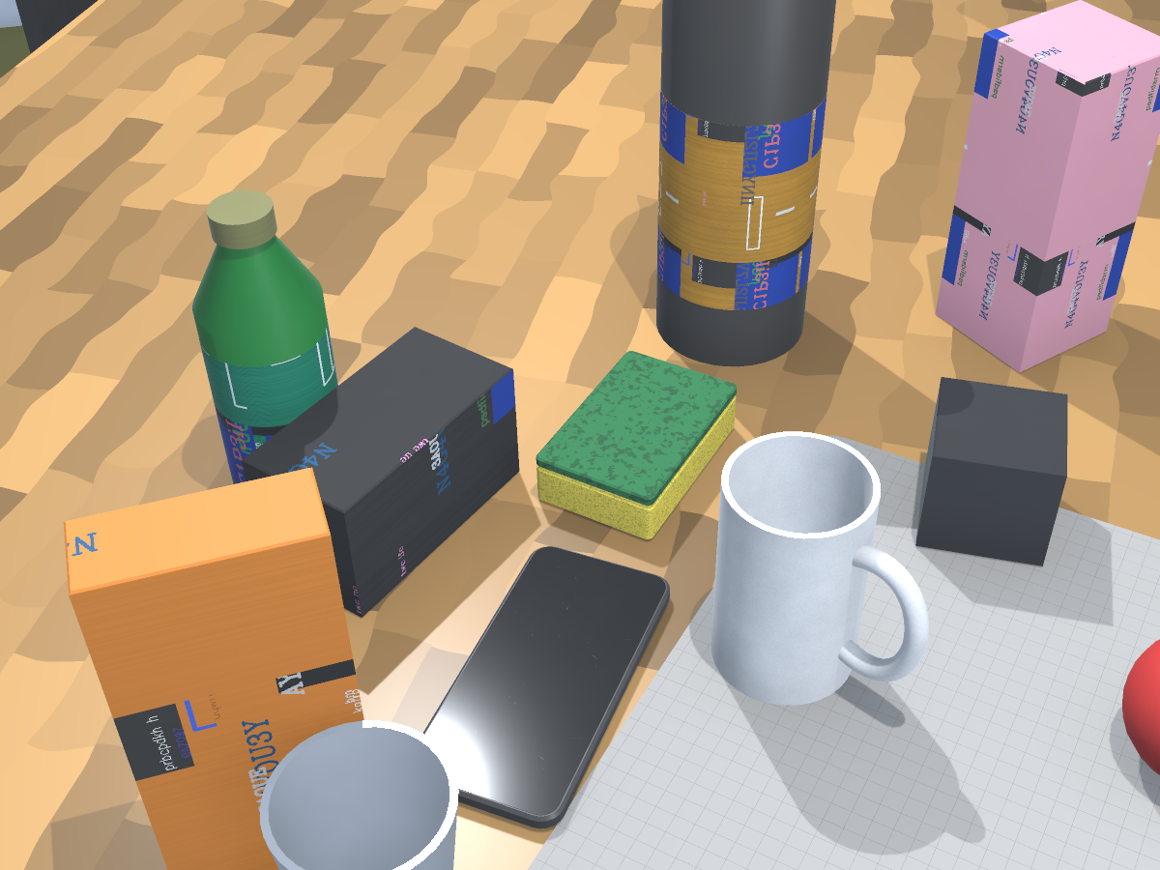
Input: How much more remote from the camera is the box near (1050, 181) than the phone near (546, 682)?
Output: In this image, the box near (1050, 181) is behind the phone near (546, 682) by roughly 10.2 centimeters.
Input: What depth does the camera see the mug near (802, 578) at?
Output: The range from the camera to the mug near (802, 578) is 59.9 centimeters.
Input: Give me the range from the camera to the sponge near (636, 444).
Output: In camera coordinates, the sponge near (636, 444) has a depth of 74.5 centimeters.
